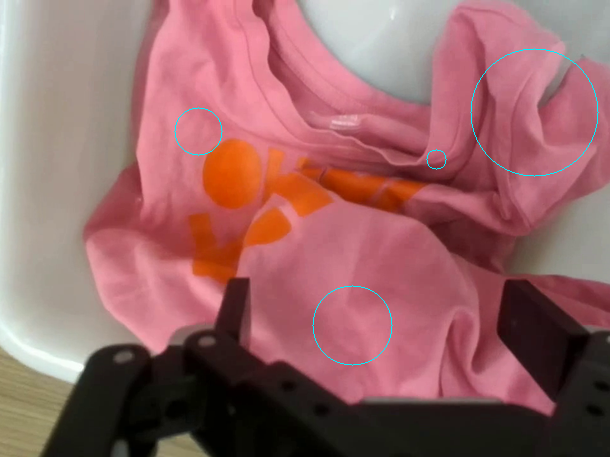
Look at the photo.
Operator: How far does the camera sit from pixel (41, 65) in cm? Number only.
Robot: 16.3
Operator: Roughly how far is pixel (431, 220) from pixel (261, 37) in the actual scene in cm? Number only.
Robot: 12.0
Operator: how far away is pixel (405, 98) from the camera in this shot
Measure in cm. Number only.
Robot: 23.4
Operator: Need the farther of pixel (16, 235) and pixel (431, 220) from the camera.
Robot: pixel (431, 220)
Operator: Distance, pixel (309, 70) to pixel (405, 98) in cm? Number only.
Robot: 5.0
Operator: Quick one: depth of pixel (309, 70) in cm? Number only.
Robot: 22.6
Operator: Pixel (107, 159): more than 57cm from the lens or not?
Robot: no
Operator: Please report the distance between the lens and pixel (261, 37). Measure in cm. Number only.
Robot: 21.6
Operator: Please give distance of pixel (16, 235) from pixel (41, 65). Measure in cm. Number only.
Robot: 6.6
